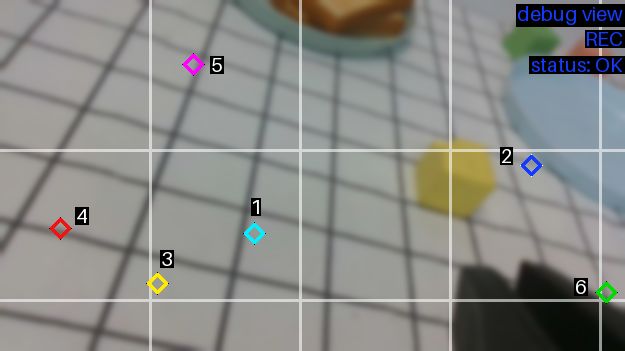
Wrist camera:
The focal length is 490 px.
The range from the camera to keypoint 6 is 13 inches.
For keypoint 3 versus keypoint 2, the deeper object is keypoint 2.
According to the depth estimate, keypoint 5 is 13 inches from the camera.
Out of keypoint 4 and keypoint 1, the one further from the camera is keypoint 1.
